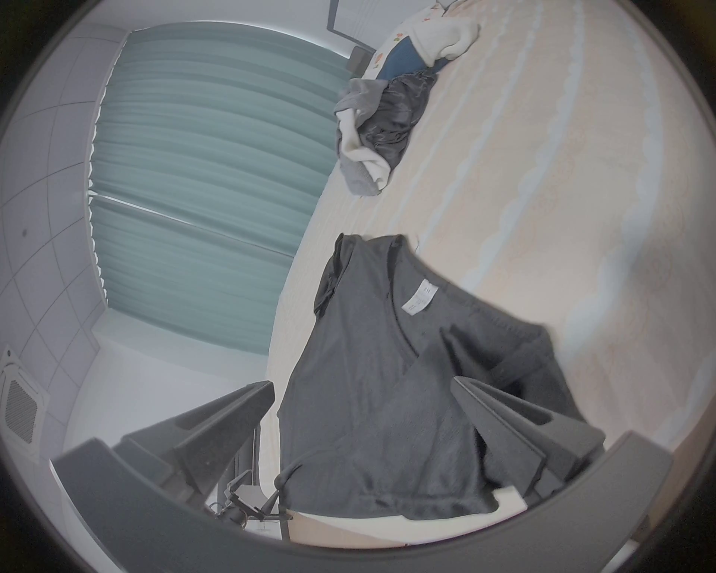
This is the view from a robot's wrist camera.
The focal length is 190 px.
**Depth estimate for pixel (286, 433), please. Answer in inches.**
The depth is 16.6 in.

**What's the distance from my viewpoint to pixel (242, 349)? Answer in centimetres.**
The depth is 232.5 cm.

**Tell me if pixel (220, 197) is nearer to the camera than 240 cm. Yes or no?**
yes

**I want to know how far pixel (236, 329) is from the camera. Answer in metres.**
The camera is 2.115 m from pixel (236, 329).

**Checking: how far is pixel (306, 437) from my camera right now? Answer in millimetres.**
I'd estimate 303 mm.

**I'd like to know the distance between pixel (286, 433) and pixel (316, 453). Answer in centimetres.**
Roughly 24.3 cm in a straight line.

